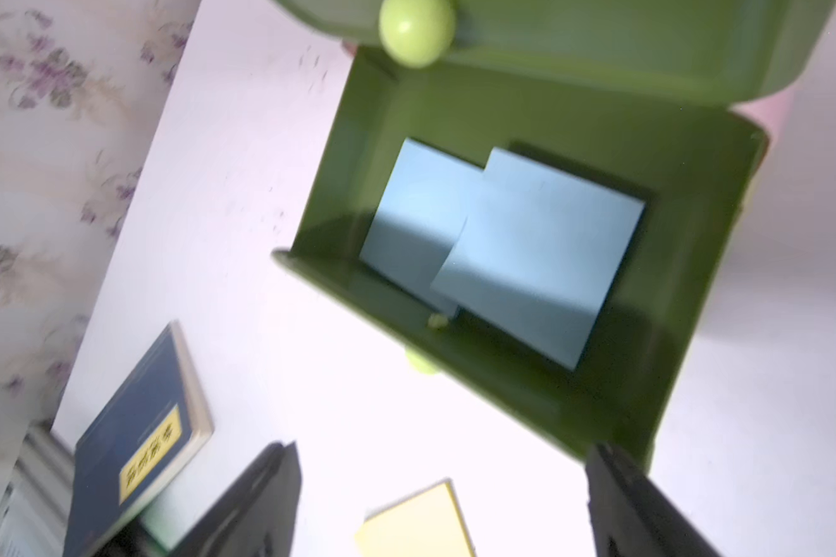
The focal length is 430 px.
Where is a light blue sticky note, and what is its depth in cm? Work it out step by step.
Location: (537, 254)
Opposite edges: (502, 328), (568, 173)
Size in the image = sqrt((568 - 502)**2 + (328 - 173)**2) = 168 px
Real size ~ 7.6 cm
Depth = focal length * real size / size in the image = 430 * 7.6 / 168 = 19.5 cm
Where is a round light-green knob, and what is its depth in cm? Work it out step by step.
Location: (418, 9)
Opposite edges: (382, 2), (450, 43)
Size in the image = sqrt((450 - 382)**2 + (43 - 2)**2) = 79 px
Real size ~ 2.4 cm
Depth = focal length * real size / size in the image = 430 * 2.4 / 79 = 13.1 cm
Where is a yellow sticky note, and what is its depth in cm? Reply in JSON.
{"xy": [414, 544], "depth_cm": 28.2}
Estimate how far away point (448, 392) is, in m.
0.298
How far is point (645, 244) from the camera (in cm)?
18.7
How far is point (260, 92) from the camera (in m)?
0.488
